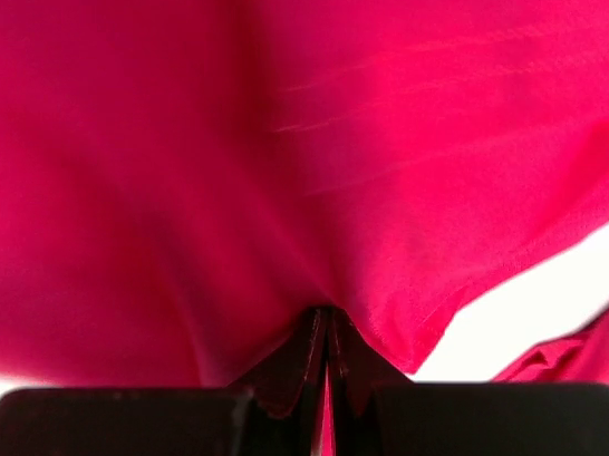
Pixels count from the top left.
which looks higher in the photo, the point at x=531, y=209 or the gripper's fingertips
the point at x=531, y=209

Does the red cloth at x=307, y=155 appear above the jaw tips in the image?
yes

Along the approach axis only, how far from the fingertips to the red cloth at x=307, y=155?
approximately 0.028 metres

